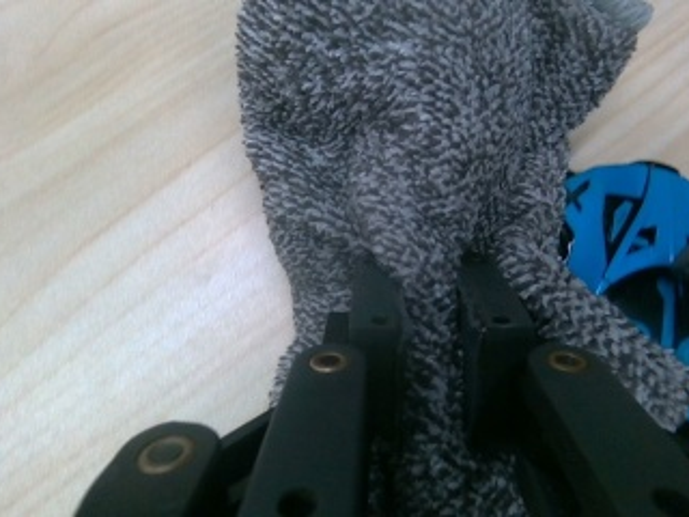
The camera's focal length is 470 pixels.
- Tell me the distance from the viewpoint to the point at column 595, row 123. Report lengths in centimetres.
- 13.7 centimeters
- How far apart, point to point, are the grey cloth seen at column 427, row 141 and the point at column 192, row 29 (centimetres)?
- 9.4 centimeters
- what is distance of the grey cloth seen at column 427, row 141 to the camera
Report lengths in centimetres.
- 7.7 centimeters
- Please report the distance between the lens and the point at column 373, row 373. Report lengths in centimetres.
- 6.8 centimeters
